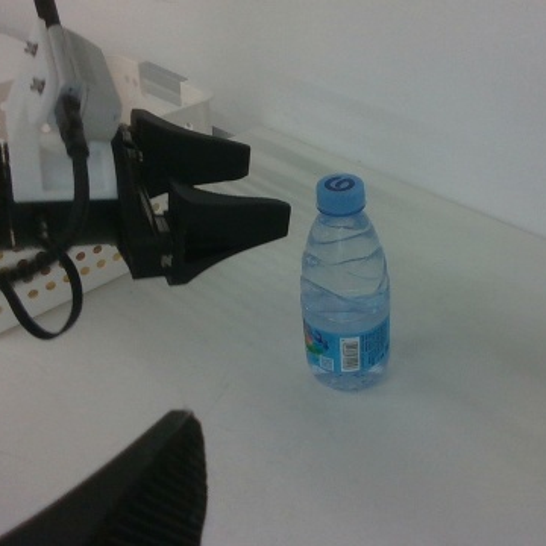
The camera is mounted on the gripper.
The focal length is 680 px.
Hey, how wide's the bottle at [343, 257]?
approximately 60mm
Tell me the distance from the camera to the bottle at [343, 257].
approximately 438mm
